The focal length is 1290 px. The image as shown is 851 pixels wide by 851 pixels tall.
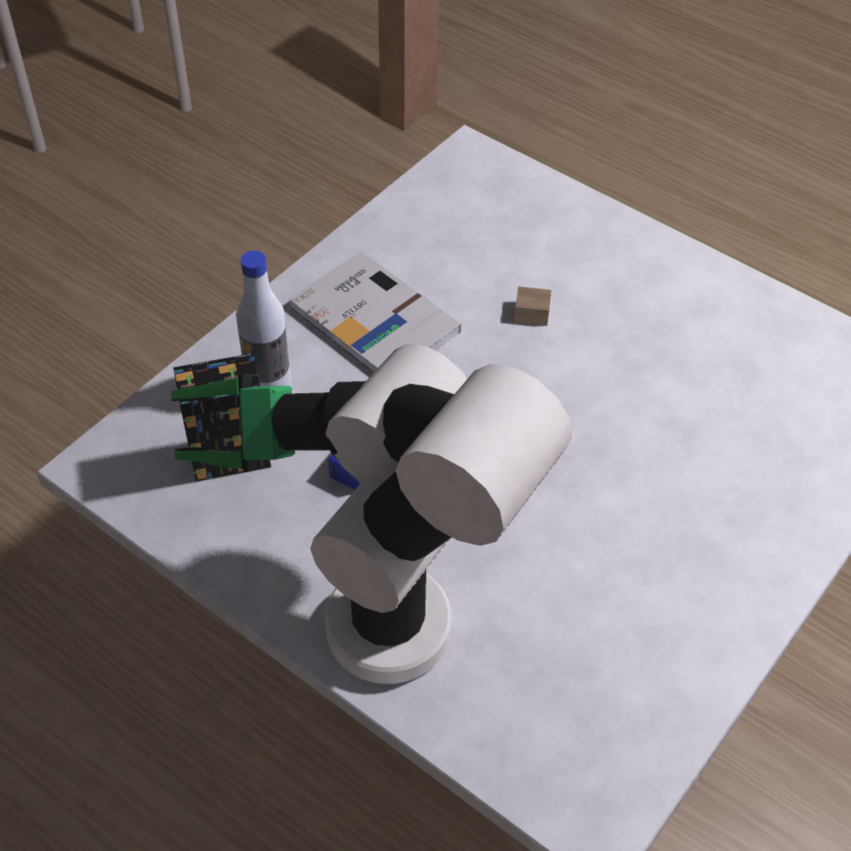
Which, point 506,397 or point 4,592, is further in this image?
point 4,592

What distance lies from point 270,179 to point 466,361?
153.7cm

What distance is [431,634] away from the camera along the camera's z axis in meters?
1.45

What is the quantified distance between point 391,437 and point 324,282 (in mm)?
621

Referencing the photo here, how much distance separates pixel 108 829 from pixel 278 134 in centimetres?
179.8

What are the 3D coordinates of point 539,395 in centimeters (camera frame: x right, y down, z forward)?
(9.9, -2.6, 112.2)

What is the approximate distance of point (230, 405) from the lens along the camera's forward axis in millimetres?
1529

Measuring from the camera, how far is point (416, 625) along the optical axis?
4.712 feet

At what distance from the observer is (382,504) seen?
1245 mm

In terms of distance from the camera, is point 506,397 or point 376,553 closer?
point 506,397

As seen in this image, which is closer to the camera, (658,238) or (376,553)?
(376,553)

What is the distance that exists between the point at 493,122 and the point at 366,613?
7.014 ft

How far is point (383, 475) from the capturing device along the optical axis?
132.3 cm

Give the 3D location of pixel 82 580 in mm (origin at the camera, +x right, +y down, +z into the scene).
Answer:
(-641, 290, 2416)

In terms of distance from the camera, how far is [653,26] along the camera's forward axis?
3565mm

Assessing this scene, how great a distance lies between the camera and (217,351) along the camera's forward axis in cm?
176.3

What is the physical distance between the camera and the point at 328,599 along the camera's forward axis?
1.48 meters
